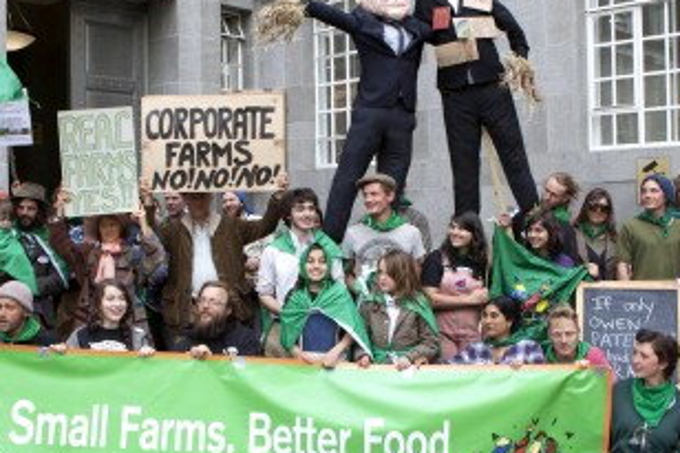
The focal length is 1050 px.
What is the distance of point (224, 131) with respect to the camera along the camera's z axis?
7508 millimetres

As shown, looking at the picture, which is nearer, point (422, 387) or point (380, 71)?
point (422, 387)

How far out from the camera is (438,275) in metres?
6.69

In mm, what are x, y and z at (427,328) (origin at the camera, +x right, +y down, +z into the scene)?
(500, 584, 6082)

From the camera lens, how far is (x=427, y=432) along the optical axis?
5557 millimetres

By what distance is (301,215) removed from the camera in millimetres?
6570

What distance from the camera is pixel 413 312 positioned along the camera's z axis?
609cm

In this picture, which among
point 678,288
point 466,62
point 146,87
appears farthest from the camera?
point 146,87

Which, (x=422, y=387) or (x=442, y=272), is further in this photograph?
(x=442, y=272)

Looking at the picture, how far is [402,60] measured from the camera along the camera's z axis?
7627mm

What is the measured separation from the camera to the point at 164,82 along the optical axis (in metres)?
14.3

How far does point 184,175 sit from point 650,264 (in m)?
3.25

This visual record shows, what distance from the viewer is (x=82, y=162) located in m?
7.34

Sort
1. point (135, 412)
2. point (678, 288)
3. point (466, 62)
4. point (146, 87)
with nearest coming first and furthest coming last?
point (135, 412) → point (678, 288) → point (466, 62) → point (146, 87)

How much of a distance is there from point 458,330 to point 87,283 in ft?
8.08

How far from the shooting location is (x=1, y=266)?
6.84 metres

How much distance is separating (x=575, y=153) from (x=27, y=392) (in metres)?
7.57

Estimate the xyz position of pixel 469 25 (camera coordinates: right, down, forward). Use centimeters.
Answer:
(95, -147, 776)

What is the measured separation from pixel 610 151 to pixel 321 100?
15.1 feet

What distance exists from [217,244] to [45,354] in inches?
76.0

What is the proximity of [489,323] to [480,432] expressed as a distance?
79 centimetres

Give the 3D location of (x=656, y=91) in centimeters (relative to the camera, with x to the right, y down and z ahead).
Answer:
(337, -143, 1132)
